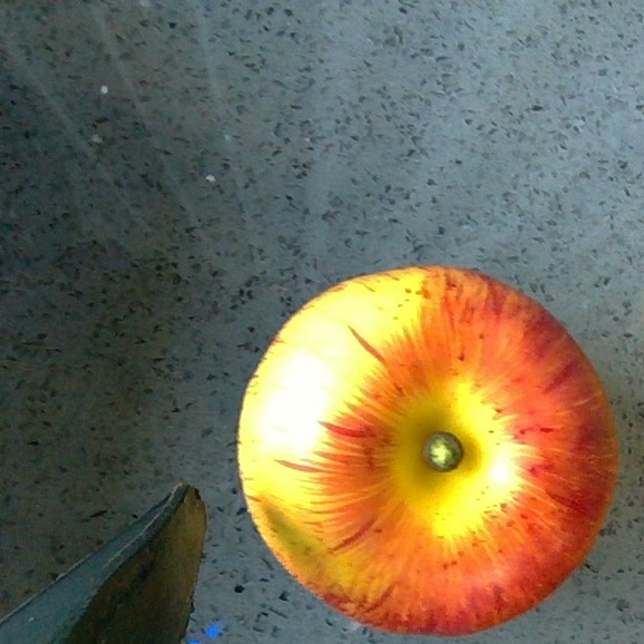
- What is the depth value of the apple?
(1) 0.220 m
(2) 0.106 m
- (2)
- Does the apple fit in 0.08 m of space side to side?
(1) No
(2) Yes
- (2)
